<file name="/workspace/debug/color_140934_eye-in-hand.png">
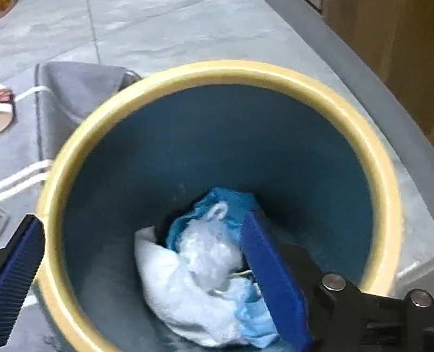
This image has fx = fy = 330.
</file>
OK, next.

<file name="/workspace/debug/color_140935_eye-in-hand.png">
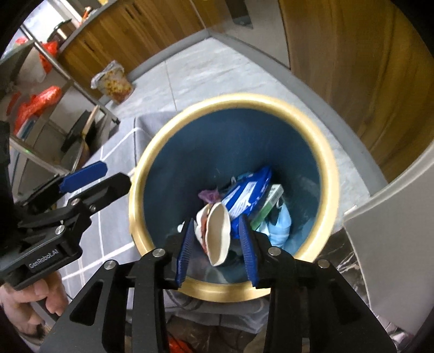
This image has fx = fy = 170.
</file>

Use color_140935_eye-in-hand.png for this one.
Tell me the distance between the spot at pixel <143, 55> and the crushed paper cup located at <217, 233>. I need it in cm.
around 145 centimetres
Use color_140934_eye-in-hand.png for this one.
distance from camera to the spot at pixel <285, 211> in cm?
around 40 centimetres
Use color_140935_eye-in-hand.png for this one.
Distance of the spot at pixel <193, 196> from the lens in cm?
around 34 centimetres
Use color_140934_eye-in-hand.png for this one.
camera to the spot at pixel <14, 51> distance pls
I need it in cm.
around 80 centimetres
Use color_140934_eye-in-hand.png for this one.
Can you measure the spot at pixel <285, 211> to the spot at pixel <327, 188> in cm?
around 11 centimetres
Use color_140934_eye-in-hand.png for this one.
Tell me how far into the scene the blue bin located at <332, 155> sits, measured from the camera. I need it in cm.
around 26 centimetres
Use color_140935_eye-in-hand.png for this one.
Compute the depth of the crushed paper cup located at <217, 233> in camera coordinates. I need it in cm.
around 23 centimetres
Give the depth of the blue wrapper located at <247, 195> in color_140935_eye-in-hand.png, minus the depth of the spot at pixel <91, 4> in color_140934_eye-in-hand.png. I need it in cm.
-57 centimetres
